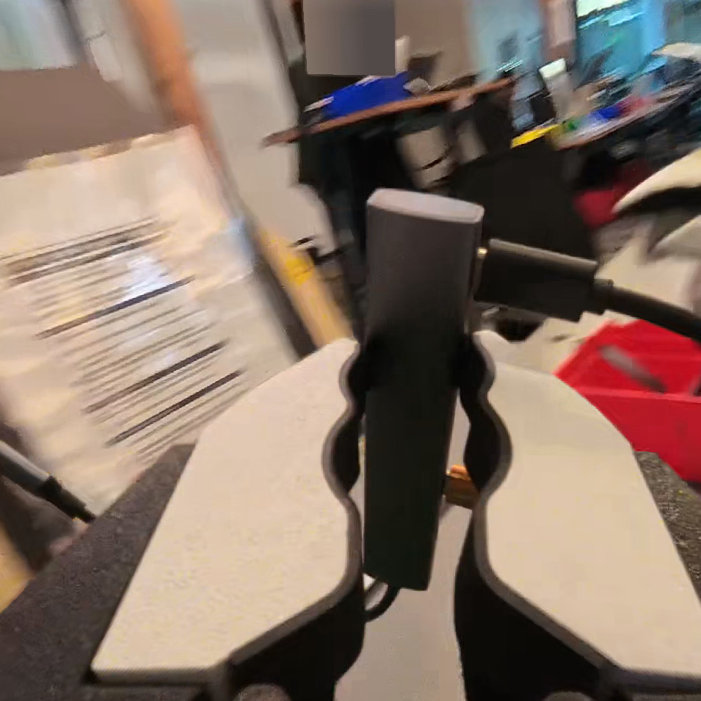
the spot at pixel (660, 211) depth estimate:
290mm
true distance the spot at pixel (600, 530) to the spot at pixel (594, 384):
694mm
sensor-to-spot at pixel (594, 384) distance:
710mm
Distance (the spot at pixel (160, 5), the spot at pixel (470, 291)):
3367mm
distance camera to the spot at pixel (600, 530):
75mm
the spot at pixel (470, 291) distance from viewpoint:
118mm
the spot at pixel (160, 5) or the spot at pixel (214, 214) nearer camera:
the spot at pixel (214, 214)
